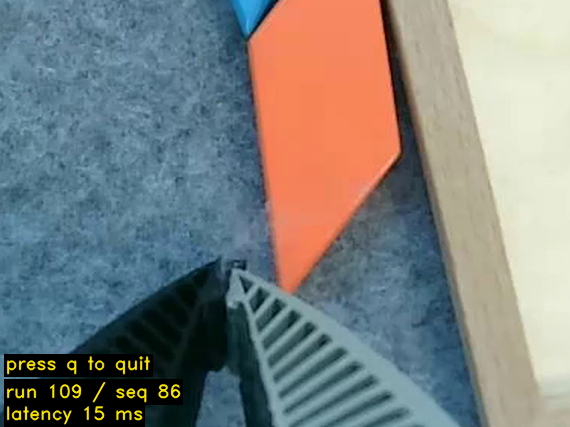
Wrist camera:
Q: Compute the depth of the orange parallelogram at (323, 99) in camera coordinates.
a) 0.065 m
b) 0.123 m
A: b)
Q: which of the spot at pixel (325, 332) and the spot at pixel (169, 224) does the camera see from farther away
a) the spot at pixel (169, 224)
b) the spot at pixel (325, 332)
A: a)
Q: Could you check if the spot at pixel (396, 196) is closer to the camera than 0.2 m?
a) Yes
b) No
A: a)
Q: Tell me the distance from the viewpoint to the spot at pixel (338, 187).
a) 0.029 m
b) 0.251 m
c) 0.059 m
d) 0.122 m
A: d)
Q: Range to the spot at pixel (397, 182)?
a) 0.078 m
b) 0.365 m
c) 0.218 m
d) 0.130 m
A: d)
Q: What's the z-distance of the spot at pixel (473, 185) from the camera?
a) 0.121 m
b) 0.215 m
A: a)
